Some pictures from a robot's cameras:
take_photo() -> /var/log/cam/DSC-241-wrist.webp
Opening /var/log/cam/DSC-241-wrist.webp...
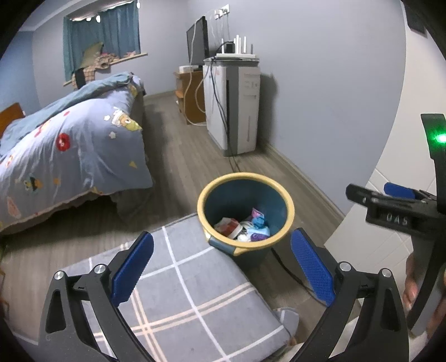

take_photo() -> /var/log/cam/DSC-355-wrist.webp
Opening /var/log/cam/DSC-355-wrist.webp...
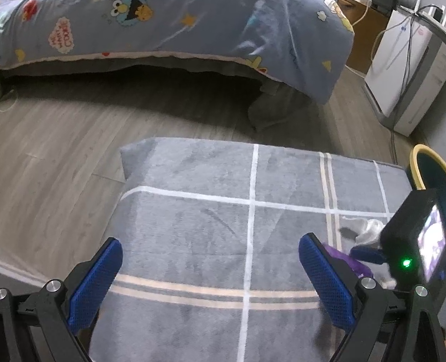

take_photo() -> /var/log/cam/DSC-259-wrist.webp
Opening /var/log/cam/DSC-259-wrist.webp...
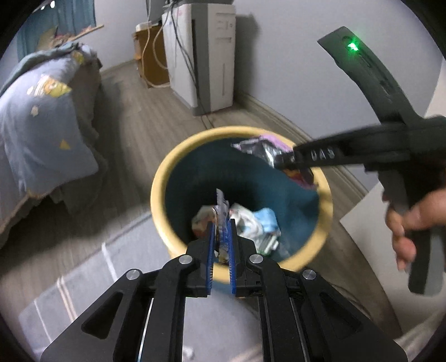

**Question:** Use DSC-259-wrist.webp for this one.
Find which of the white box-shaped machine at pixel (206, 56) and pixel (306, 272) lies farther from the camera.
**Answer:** I'd go with the white box-shaped machine at pixel (206, 56).

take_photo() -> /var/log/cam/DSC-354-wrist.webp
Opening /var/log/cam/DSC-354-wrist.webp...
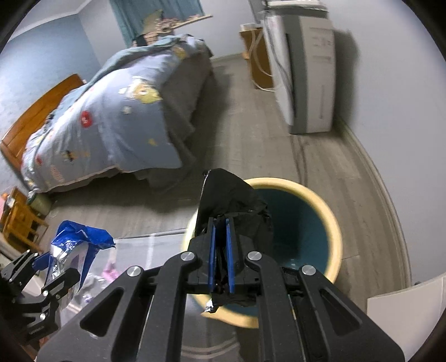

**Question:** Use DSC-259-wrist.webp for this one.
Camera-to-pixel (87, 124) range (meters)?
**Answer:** Looks like 0.506 m.

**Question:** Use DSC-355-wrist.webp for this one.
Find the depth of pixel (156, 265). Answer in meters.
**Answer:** Somewhere near 0.226 m.

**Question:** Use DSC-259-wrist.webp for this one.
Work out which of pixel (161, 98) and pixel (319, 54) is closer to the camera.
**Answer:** Pixel (319, 54) sits closer.

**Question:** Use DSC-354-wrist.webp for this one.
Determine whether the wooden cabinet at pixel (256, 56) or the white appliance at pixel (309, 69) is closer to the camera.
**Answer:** The white appliance, it seems.

